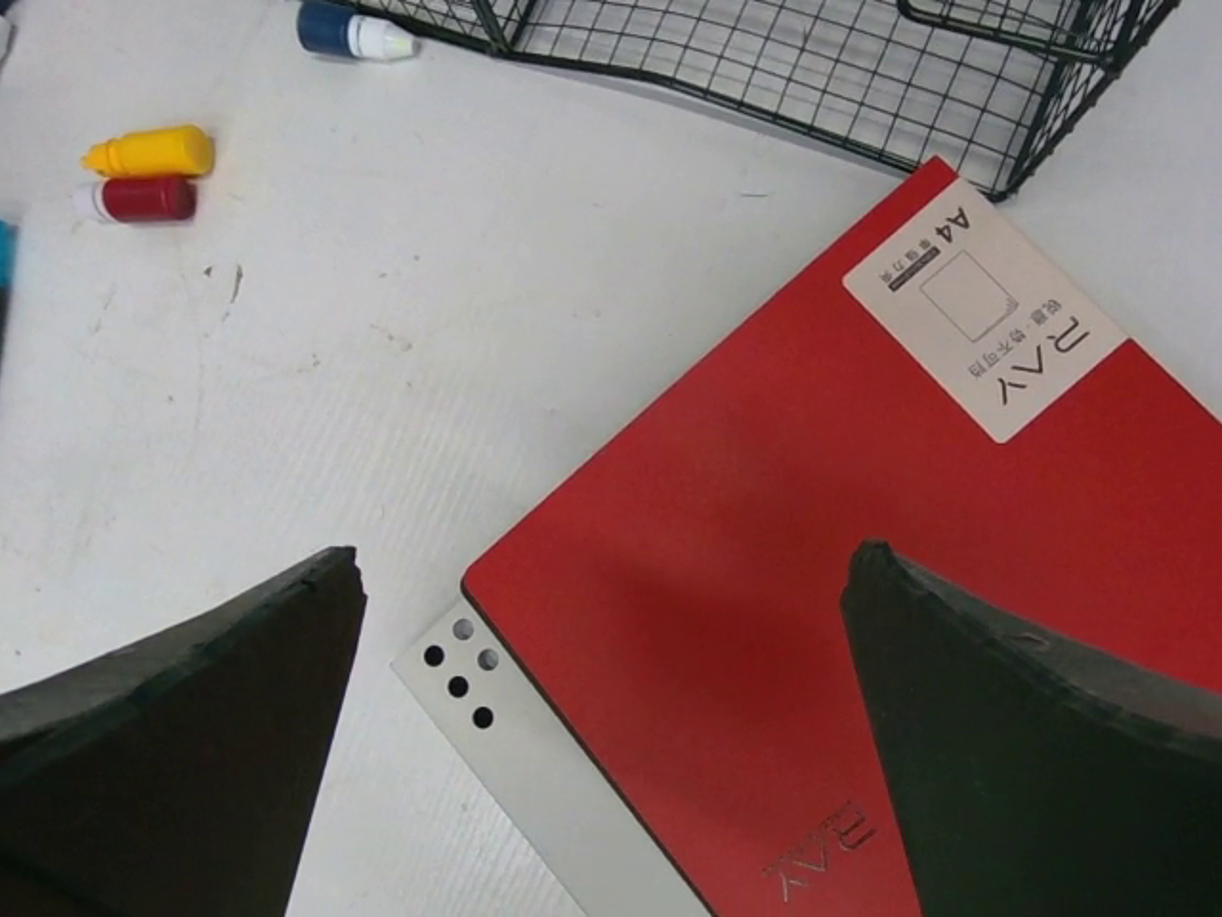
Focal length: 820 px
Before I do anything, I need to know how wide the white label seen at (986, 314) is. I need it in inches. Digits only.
3.1
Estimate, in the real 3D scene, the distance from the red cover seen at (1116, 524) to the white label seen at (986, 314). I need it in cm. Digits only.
8.3
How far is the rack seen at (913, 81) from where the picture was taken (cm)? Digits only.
32.5
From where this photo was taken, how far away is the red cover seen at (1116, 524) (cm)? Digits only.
27.0
